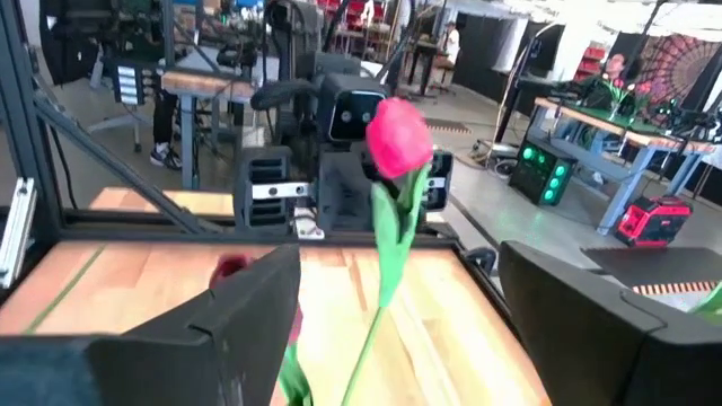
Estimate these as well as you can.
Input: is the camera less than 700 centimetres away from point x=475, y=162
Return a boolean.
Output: True
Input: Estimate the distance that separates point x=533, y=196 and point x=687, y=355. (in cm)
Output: It's about 367.2 centimetres.
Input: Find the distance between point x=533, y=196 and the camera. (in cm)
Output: Its depth is about 337.1 centimetres.
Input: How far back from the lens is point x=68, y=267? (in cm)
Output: Estimated at 54.1 centimetres.
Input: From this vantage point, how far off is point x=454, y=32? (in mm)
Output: Depth: 5406 millimetres.
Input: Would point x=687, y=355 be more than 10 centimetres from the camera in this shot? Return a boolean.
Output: False
